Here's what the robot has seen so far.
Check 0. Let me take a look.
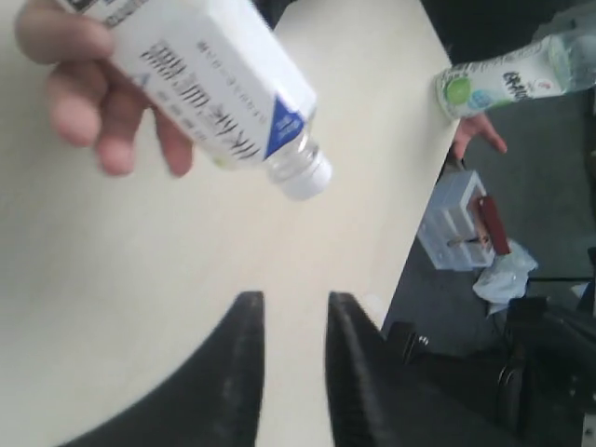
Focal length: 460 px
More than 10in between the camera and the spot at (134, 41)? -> No
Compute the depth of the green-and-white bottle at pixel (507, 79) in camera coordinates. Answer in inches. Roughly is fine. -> Roughly 19in.
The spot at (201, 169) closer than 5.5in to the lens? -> No
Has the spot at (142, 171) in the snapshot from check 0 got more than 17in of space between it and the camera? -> No
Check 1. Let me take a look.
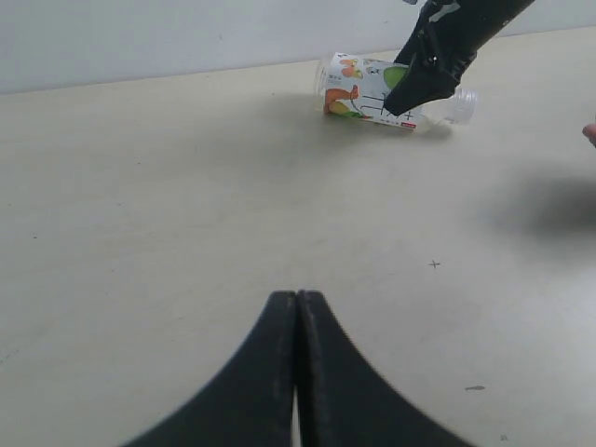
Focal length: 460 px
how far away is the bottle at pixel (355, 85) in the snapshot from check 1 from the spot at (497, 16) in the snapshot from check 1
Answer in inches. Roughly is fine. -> Somewhere around 6in.
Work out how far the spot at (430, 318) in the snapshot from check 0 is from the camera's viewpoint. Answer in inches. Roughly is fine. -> The depth is 87in.
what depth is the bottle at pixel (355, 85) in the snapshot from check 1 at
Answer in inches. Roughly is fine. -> About 20in.
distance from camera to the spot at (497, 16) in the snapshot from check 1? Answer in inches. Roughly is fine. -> Roughly 16in from the viewpoint.
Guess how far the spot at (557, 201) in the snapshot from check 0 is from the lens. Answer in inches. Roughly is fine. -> Estimated at 130in.
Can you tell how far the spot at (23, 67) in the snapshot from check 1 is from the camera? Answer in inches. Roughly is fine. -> Roughly 20in.
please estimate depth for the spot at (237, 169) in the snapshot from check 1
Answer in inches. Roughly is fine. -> 18in or so.
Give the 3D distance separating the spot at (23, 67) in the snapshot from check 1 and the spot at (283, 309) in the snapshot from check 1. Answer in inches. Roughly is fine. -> Approximately 21in.
